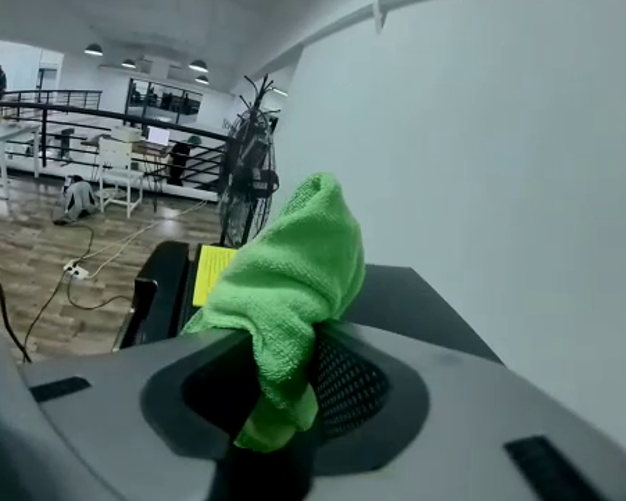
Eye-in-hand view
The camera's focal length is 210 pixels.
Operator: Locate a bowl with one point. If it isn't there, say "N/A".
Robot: N/A
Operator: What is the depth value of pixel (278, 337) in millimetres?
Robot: 93mm
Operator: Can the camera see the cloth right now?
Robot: yes
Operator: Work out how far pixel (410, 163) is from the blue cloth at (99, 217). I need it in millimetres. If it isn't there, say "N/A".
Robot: N/A
